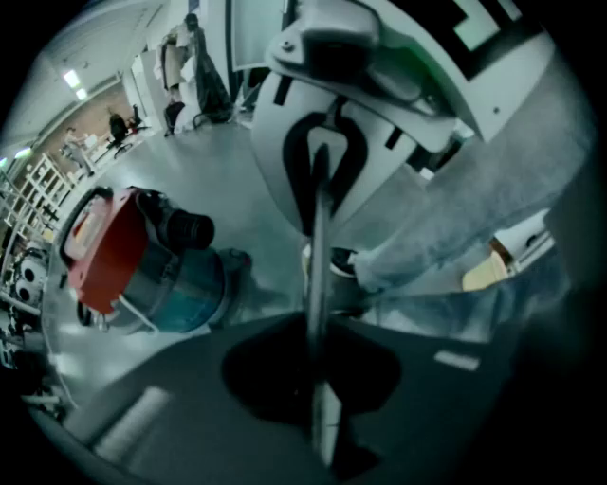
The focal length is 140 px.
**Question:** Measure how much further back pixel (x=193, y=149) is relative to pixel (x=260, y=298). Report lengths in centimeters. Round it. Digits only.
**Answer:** 47

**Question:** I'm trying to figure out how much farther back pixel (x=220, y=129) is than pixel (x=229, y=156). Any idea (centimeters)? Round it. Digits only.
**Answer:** 26

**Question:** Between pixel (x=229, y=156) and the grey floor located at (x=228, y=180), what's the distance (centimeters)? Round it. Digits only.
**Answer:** 29

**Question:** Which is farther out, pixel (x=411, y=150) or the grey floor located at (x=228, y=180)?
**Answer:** grey floor located at (x=228, y=180)

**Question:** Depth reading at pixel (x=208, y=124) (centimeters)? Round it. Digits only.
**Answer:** 120

